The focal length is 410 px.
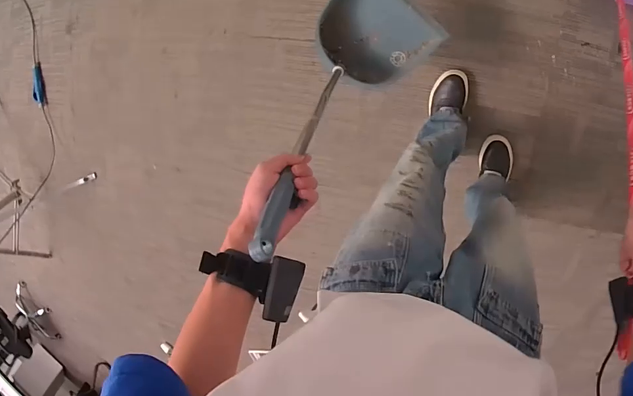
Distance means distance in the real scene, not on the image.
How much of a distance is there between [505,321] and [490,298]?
1.50 inches

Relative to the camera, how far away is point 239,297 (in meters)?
0.406

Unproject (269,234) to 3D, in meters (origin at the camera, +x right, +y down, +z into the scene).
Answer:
(-0.045, 0.034, 0.380)

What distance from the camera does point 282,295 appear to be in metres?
0.418

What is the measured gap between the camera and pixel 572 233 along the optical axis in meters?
1.219

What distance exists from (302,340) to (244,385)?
0.198 feet

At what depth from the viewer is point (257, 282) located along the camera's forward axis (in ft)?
1.367

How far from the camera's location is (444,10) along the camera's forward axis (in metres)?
1.055

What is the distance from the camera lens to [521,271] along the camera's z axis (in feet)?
1.868

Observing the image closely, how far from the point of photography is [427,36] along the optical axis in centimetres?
86.5

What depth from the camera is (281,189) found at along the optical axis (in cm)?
43.3

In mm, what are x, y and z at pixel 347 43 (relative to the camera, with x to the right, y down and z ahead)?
(61, -371, 927)

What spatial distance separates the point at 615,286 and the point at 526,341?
0.148 meters

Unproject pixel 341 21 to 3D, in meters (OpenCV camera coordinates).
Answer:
(0.041, -0.415, 0.895)

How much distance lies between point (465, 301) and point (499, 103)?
852 mm

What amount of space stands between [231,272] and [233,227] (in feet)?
0.163

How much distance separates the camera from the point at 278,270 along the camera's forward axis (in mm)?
419
